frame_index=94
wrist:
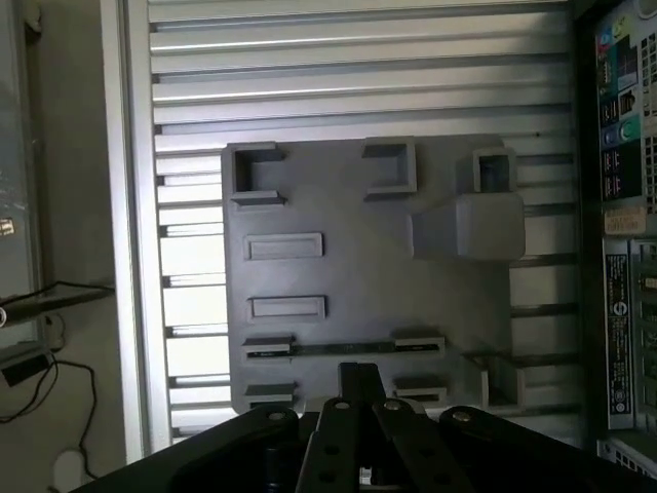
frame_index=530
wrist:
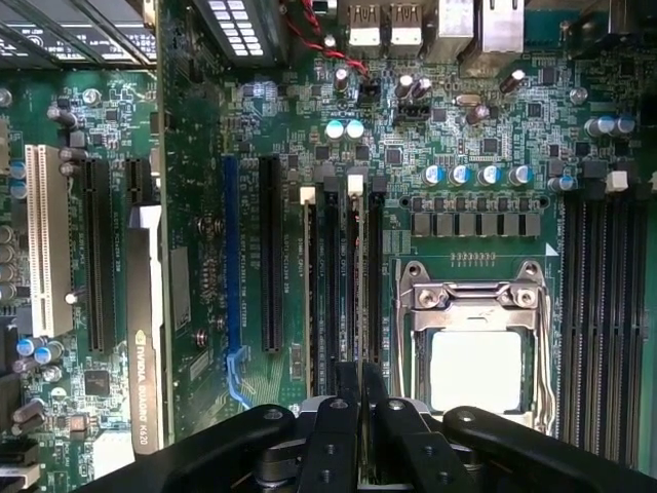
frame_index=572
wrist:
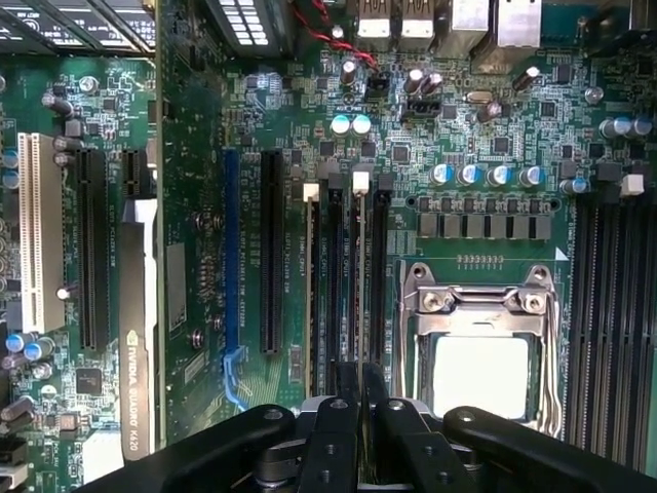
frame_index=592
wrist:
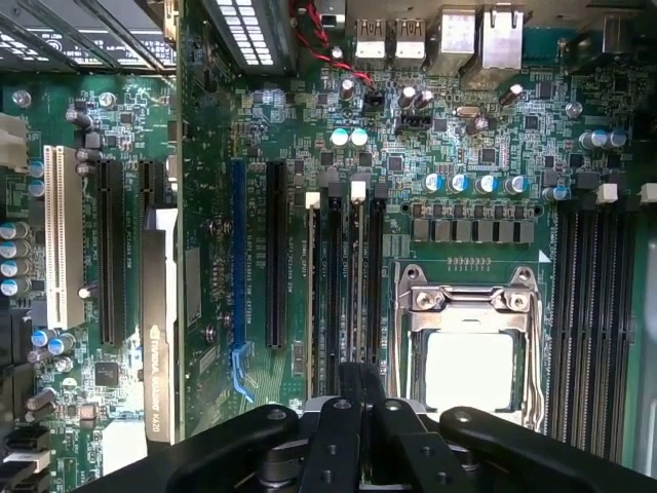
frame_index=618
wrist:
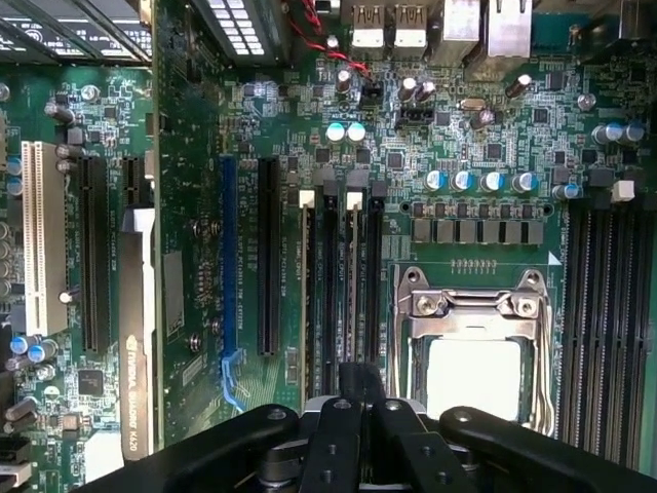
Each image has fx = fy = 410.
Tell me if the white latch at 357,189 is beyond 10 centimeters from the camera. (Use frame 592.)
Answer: Yes
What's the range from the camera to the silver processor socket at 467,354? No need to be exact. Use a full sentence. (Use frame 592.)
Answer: Looking through the camera, the silver processor socket at 467,354 is about 20 centimeters away.
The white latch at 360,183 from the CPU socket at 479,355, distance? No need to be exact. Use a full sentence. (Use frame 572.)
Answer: The white latch at 360,183 and the CPU socket at 479,355 are 9 centimeters apart.
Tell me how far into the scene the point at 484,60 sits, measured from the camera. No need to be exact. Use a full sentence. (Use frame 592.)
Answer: The z-distance from the camera to the point at 484,60 is 17 centimeters.
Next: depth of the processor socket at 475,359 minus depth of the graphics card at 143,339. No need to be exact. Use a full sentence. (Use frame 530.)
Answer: Behind the graphics card at 143,339, at a greater camera distance, sits the processor socket at 475,359, by 6 centimeters.
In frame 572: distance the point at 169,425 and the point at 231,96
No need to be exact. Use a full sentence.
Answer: The estimated distance from the point at 231,96 to the point at 169,425 is 14 centimeters.
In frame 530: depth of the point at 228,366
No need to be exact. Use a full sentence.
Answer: The point at 228,366 has a depth from the camera of 18 centimeters.
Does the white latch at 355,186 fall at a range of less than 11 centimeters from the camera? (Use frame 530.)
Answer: No
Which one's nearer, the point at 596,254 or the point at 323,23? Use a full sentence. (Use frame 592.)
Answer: Checking the point at 596,254 against the point at 323,23, the one with less depth is the point at 323,23.
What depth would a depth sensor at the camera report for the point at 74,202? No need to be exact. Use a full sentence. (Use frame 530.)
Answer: The camera sees the point at 74,202 at a depth of 19 centimeters.
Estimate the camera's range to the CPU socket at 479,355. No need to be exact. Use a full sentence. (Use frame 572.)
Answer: Relative to the camera, the CPU socket at 479,355 sits at a depth of 18 centimeters.
